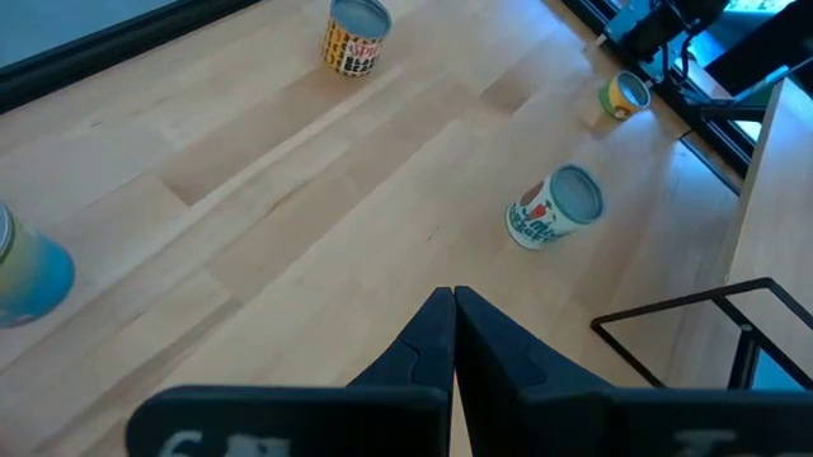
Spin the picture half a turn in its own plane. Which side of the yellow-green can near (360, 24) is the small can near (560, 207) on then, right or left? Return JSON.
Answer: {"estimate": "left"}
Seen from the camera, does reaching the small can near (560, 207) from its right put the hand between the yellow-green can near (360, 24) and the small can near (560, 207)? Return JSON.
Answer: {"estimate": "no"}
